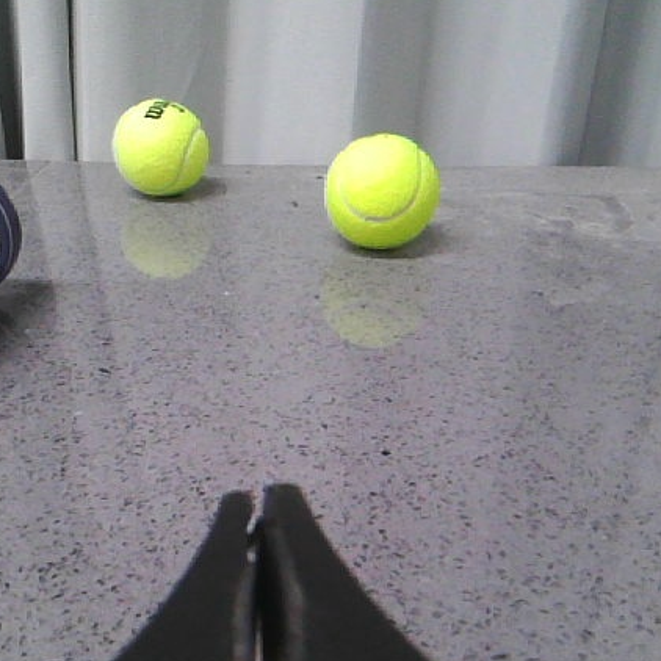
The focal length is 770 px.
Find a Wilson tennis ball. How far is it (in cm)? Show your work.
Location: (381, 185)
Opposite edges: (382, 133), (382, 248)
Size in pixels = 248 - 133 = 115 px
True size ≈ 6.6 cm
Depth = focal length × true size / size in pixels = 770 × 6.6 / 115 = 44.2 cm
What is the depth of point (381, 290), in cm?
40.7
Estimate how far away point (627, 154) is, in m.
0.661
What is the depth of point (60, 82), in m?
0.635
